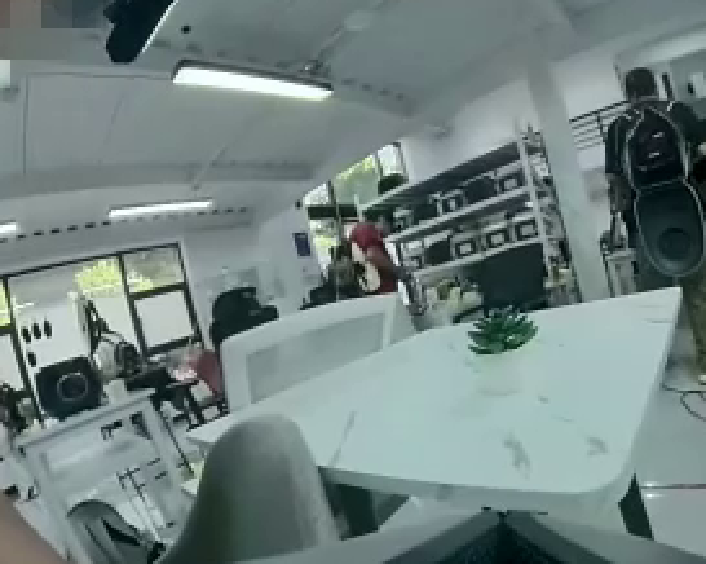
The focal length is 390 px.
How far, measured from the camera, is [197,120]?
3755 mm

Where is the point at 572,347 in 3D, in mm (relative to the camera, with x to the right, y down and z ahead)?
(280, 85, 447)

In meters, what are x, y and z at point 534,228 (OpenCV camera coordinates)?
(1.430, -0.462, 2.940)

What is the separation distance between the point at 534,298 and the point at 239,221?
5139 millimetres

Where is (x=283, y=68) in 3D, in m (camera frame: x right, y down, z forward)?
(-0.655, -1.737, 3.243)

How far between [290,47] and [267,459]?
328.1cm

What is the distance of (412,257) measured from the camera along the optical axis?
4100 mm

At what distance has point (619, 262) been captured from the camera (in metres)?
2.381

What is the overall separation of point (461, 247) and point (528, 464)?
3.530 m

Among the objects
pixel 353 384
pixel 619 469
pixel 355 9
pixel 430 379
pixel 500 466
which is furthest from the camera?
pixel 355 9

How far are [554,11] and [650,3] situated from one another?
34.03 inches

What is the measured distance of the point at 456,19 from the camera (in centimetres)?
282.0

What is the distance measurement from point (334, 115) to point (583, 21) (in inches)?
103.63

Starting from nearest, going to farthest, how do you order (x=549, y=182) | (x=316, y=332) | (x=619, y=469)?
(x=619, y=469), (x=316, y=332), (x=549, y=182)

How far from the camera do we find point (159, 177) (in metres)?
4.387

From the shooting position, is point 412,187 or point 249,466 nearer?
point 249,466

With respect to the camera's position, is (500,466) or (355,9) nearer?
(500,466)

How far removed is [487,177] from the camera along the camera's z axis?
323.5 centimetres

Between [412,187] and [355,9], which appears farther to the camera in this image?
[412,187]

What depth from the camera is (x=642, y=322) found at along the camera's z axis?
44.7cm

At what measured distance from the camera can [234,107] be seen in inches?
144.79

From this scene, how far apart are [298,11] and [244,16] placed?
358 mm

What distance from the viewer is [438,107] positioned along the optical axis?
3.894 metres
